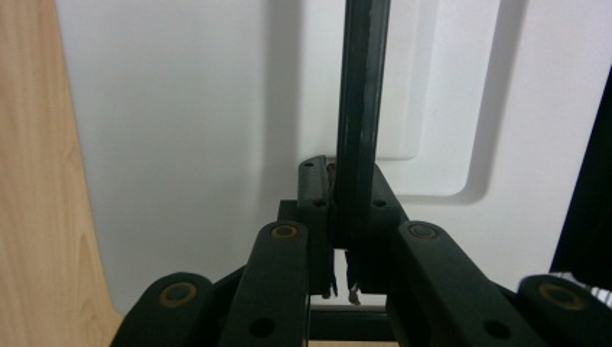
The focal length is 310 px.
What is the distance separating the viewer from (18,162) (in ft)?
0.927

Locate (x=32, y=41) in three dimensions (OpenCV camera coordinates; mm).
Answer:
(-228, -110, 260)

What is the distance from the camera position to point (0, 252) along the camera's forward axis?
1.002ft

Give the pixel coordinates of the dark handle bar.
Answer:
(361,94)

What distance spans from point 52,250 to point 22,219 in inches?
1.58

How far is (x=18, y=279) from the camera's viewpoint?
1.027ft

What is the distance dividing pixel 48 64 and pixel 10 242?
7.01 inches

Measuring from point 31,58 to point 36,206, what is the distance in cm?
13.4

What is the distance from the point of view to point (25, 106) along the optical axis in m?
0.271

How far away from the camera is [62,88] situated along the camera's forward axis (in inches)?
10.62

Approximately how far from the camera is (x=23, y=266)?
310mm

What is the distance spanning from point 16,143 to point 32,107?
1.48 inches

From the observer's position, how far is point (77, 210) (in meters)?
0.298

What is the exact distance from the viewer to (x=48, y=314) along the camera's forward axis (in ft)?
1.062

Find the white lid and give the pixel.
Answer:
[188,122]

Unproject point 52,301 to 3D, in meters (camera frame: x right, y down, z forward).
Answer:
(-0.261, 0.131, 0.321)
